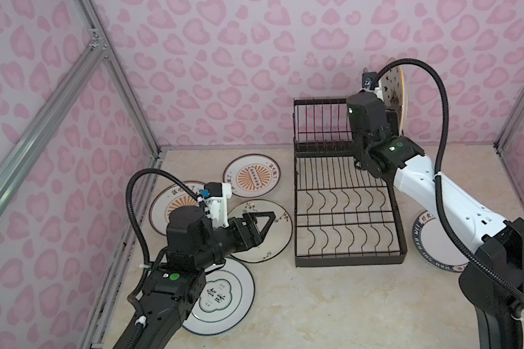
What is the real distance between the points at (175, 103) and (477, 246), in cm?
95.7
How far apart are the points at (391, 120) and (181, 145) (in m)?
0.805
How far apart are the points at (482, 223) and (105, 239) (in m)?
0.947
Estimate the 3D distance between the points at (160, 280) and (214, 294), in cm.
34.8
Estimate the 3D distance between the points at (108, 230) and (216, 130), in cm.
44.4
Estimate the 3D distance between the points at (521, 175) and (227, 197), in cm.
96.1
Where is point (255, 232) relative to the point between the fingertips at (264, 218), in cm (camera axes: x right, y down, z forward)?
-0.6, 1.8, -8.9
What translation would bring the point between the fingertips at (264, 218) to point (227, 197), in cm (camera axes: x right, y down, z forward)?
-6.6, -4.8, -6.4
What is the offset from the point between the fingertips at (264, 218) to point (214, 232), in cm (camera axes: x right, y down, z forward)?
-8.3, 1.7, -9.7
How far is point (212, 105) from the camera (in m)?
1.140
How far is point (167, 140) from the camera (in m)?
1.251
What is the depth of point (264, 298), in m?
0.903
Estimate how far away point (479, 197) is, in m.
1.097
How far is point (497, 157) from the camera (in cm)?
121.7
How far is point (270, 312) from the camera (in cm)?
88.1
